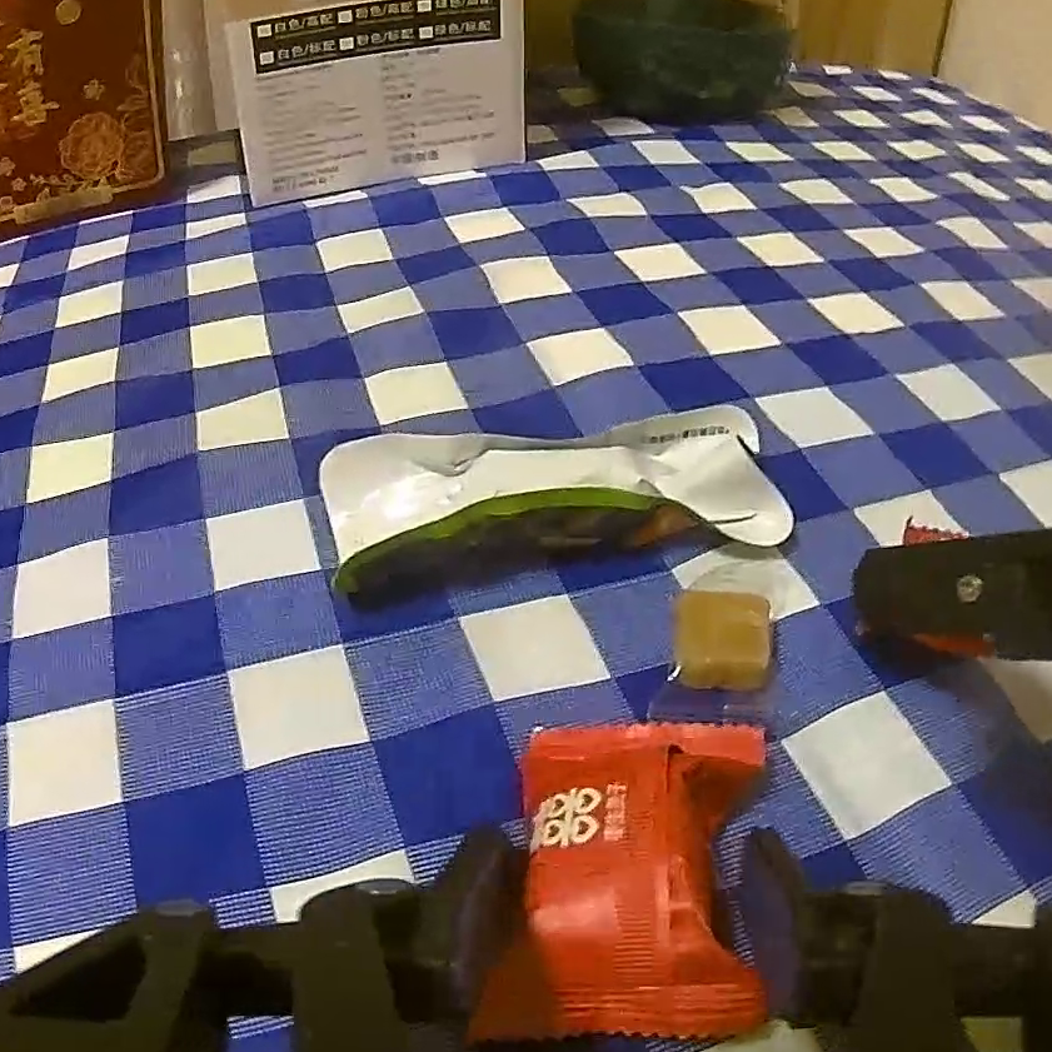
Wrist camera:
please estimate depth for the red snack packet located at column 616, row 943 ~13.2 cm
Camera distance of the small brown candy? ~20.3 cm
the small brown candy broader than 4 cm no
